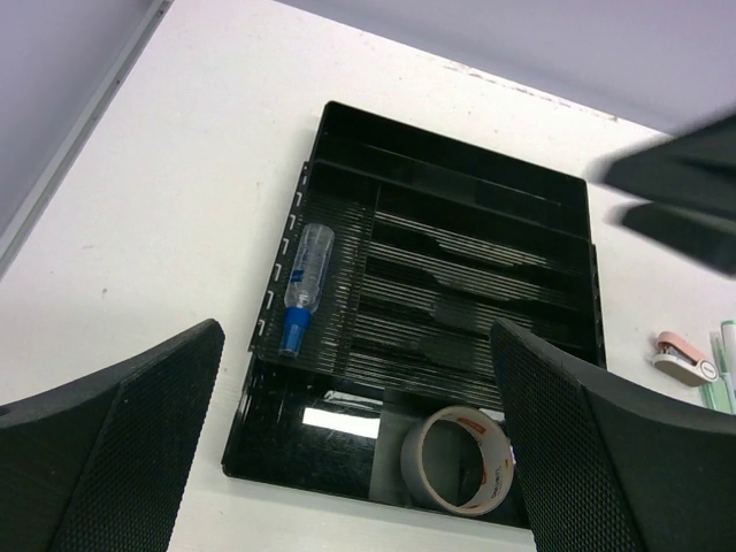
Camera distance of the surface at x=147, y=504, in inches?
In this image, the depth of the surface at x=147, y=504 is roughly 4.0 inches.
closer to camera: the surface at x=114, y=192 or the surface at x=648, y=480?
Of the surface at x=114, y=192 and the surface at x=648, y=480, the shallower in depth is the surface at x=648, y=480.
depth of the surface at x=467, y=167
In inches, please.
The depth of the surface at x=467, y=167 is 21.5 inches.
